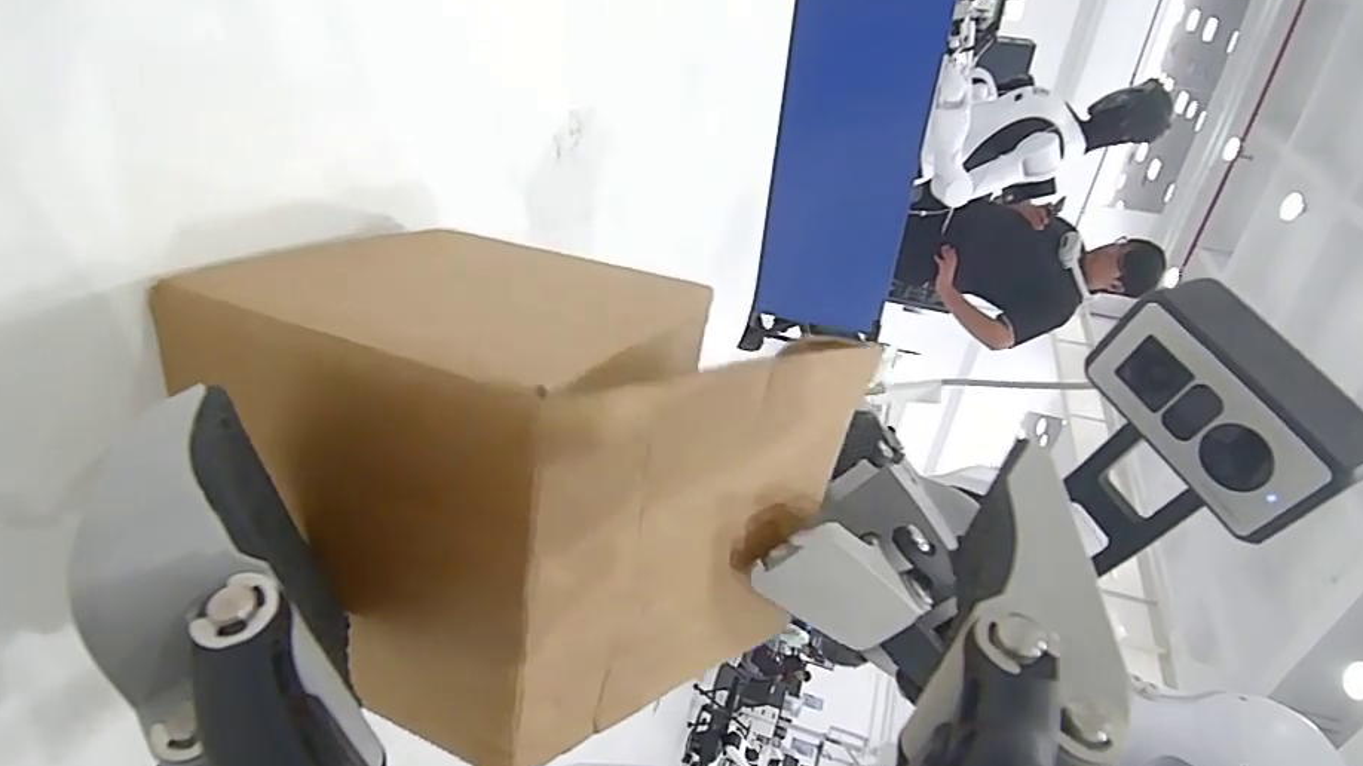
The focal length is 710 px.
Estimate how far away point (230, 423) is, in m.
0.101
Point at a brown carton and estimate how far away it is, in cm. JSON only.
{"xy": [541, 508], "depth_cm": 10.3}
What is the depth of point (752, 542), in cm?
16.0
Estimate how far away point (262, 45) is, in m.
0.132
